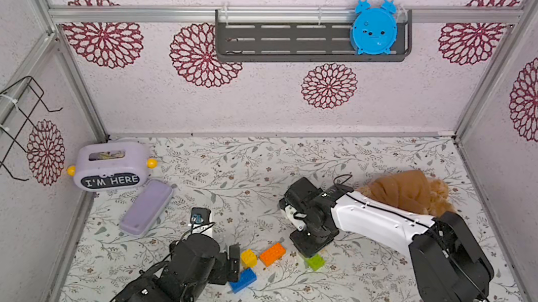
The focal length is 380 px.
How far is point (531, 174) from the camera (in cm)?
95.8
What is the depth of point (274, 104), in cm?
120.1
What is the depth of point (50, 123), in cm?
99.5
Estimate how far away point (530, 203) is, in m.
0.97
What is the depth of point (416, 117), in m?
1.24
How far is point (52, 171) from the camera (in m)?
1.00
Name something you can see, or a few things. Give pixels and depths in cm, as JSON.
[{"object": "purple pencil case", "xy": [142, 214], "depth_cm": 101.1}, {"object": "purple toy radio clock", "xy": [117, 165], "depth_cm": 104.0}, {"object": "blue alarm clock toy", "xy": [373, 27], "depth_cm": 90.4}]
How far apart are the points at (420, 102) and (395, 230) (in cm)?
76.5
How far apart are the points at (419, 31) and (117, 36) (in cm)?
80.9
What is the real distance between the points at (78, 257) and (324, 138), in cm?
80.1
